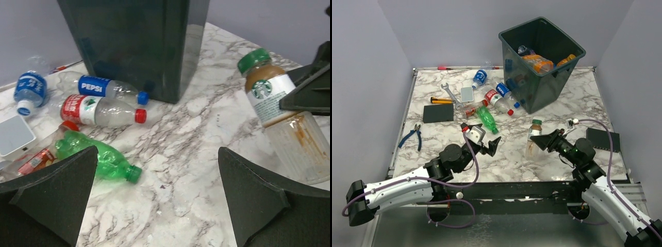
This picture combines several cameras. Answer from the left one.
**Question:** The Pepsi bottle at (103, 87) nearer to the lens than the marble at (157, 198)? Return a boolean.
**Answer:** false

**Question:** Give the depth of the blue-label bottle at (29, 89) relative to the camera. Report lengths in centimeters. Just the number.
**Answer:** 46.9

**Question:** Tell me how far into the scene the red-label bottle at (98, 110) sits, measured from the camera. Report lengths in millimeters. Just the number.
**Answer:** 431

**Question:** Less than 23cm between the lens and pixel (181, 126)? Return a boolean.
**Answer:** false

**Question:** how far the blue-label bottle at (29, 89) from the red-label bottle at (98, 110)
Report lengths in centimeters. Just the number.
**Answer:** 18.7

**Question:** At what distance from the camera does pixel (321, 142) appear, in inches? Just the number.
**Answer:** 8.6

